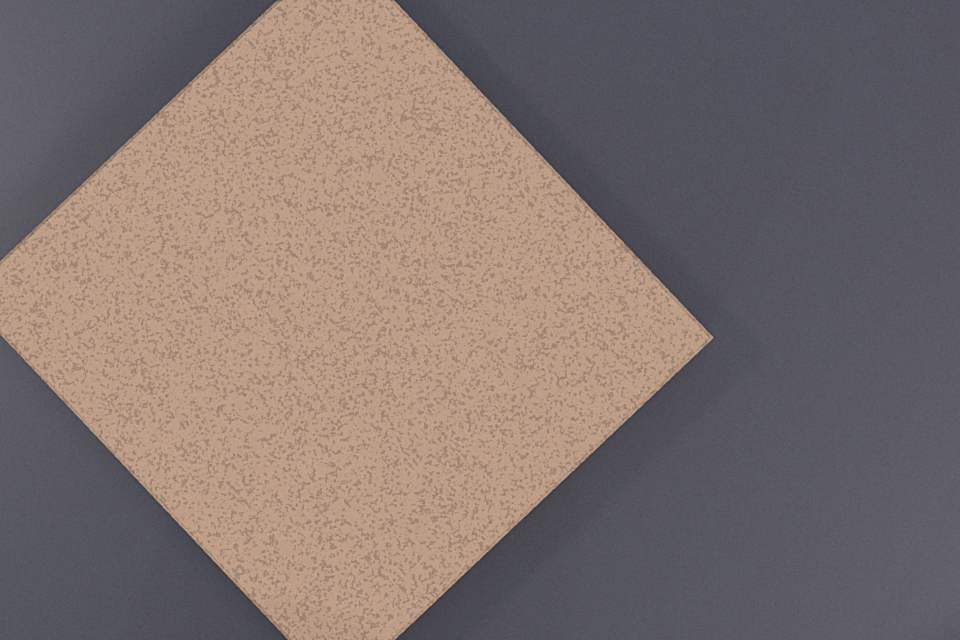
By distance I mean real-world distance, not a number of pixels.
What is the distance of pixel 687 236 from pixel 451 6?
0.238 feet

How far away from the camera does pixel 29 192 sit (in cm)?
46.2

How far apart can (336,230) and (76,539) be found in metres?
0.091

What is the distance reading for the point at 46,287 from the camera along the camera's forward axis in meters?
0.439

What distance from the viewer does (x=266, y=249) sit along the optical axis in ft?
1.441

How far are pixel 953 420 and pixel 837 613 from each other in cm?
5.0

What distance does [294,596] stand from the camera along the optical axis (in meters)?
0.438

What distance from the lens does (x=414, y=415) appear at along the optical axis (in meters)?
0.439

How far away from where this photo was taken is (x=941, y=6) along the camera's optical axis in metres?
0.463

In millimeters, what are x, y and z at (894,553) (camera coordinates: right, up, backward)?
(91, -51, -461)

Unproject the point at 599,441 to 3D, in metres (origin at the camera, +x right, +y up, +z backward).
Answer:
(0.025, -0.025, -0.439)

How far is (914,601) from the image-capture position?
461mm

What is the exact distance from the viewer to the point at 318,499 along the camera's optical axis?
43.9 cm

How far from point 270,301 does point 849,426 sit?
0.426 feet

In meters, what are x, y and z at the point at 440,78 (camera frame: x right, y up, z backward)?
(-0.008, 0.051, -0.440)

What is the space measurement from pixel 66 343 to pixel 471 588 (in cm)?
10.3

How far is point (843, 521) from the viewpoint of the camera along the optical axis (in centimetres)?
46.1

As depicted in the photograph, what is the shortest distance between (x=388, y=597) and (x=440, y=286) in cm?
6.6
